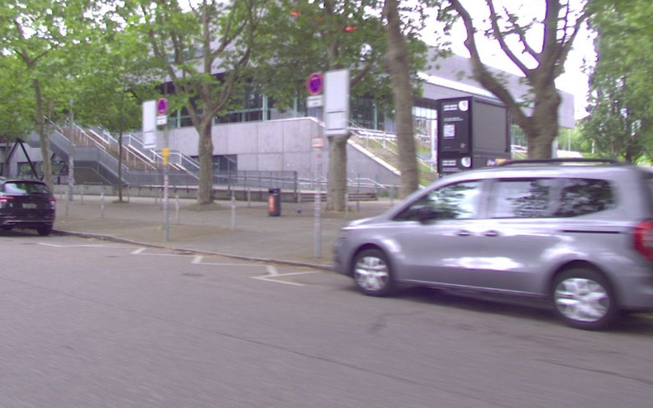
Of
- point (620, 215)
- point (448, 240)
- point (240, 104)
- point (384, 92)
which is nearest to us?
point (620, 215)

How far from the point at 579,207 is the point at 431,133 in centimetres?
5051

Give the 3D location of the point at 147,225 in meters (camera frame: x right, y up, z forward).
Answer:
(-5.45, -0.64, 18.19)

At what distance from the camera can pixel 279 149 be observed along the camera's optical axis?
160ft

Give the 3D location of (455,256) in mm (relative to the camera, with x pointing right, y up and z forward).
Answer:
(1566, -620, 7638)

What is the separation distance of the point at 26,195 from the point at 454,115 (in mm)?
28388

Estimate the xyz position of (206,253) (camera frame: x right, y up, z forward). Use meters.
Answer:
(-2.65, -1.05, 13.24)

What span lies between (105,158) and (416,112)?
35.3 m

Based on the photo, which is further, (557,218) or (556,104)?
(556,104)

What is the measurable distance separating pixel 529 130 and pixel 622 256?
37.7ft

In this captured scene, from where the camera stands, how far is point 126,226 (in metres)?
18.1

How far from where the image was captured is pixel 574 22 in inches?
635

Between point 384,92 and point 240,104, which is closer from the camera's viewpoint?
point 384,92

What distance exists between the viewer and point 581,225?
679 cm

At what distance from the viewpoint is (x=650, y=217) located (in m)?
6.49

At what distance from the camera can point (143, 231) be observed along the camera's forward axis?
16.5 metres

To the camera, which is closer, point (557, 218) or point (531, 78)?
point (557, 218)

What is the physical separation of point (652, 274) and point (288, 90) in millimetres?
21719

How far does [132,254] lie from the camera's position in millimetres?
12386

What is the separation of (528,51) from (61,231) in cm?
1624

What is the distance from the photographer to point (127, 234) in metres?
16.1

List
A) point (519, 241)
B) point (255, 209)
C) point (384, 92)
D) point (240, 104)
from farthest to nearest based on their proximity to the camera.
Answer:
1. point (240, 104)
2. point (255, 209)
3. point (384, 92)
4. point (519, 241)

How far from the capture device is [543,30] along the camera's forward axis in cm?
1742
